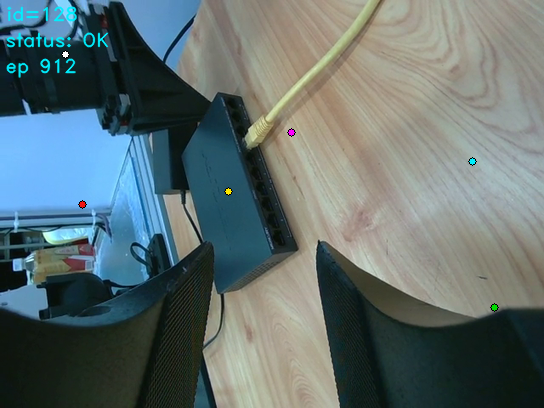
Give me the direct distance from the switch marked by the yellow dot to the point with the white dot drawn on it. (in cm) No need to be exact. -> 17
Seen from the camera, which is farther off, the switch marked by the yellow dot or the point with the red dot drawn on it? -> point with the red dot drawn on it
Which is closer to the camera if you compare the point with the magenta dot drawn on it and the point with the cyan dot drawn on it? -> point with the cyan dot drawn on it
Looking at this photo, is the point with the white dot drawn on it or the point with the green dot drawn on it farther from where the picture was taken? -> point with the white dot drawn on it
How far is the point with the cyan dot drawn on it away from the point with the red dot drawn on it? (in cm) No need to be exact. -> 73
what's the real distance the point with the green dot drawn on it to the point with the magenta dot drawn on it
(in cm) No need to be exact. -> 17
